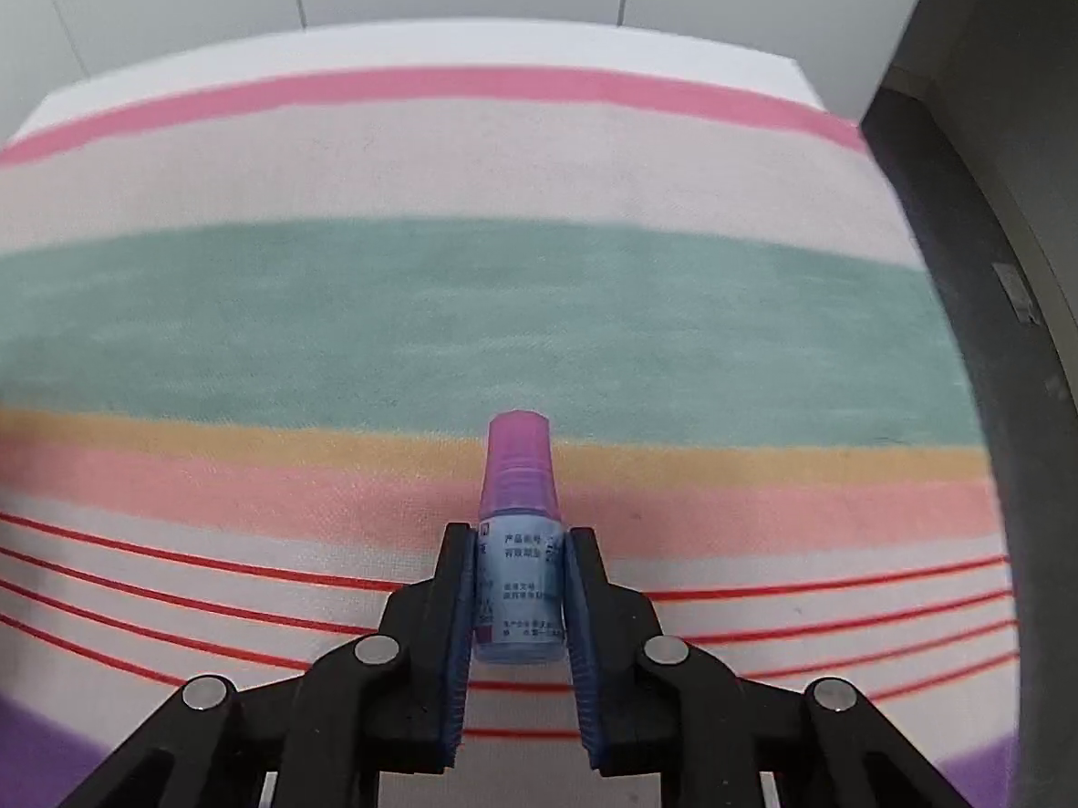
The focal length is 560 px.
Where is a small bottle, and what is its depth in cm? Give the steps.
Pixel: (519, 591)
Endpoints: (477, 536), (564, 537)
Size in pixels = √((564 − 477)² + (537 − 536)²) = 87 px
Actual size ≈ 1.8 cm
Depth = focal length × actual size ÷ size in pixels = 560 × 1.8 ÷ 87 = 11.6 cm
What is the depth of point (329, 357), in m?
0.169
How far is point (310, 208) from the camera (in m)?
0.199
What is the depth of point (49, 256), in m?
0.193
